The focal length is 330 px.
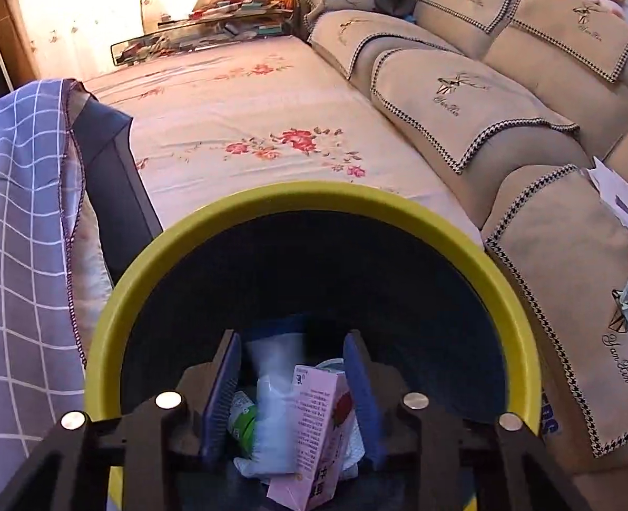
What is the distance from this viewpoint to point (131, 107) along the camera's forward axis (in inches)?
48.80

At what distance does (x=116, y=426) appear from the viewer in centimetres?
6.5

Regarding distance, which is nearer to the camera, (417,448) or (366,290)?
(417,448)

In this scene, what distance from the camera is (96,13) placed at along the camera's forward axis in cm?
144.9

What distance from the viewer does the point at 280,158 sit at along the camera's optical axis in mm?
978

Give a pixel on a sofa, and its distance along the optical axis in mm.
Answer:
[478,93], 763 mm

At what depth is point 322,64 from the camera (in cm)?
150.9

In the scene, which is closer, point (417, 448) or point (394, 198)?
point (417, 448)

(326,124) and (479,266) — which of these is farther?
(326,124)

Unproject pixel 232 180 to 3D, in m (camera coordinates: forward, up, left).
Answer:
(0.907, 0.219, 0.235)

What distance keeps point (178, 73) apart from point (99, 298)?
1760mm

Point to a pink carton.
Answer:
(312, 442)

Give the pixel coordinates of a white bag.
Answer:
[275, 389]

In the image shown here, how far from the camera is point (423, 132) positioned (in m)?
0.912

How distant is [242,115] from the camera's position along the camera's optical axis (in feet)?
3.755

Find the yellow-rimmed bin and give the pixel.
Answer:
[241,209]

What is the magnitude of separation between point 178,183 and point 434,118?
78.1 centimetres

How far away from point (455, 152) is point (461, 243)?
2.379ft

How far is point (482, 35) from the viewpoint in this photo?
1097 mm

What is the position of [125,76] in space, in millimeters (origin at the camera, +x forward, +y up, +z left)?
(1557, 1143, 1165)

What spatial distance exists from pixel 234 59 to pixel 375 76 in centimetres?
94.0
